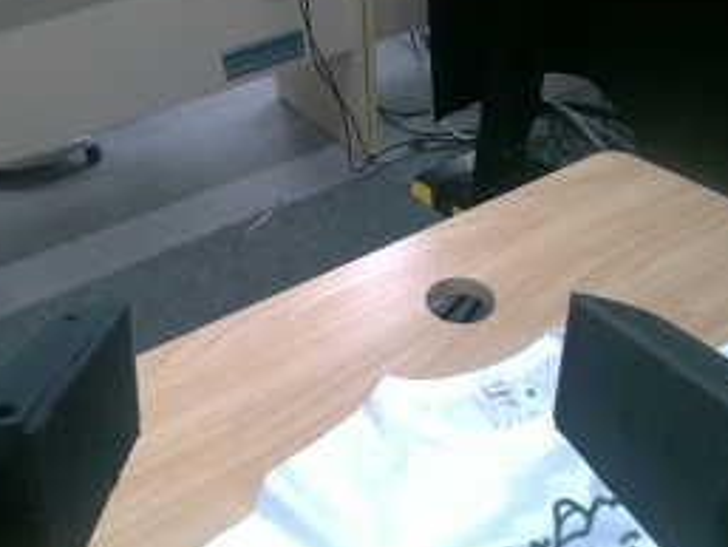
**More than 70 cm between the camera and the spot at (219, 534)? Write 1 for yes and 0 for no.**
0

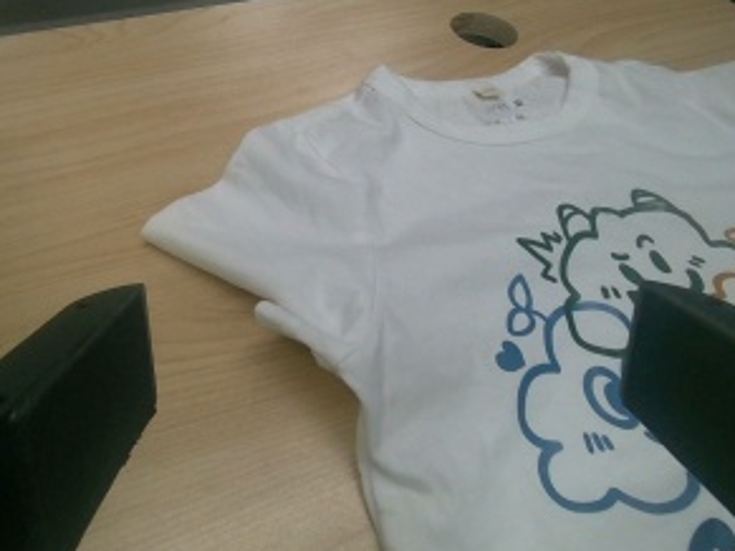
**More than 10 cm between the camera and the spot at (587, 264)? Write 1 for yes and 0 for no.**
1

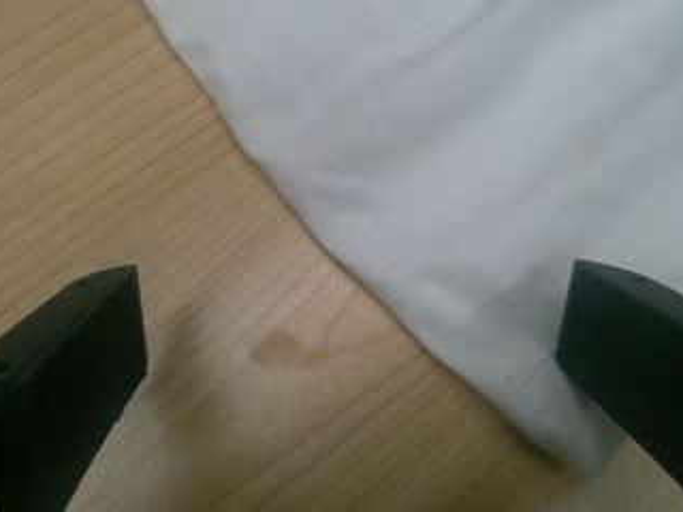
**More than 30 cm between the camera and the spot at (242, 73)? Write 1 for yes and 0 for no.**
0

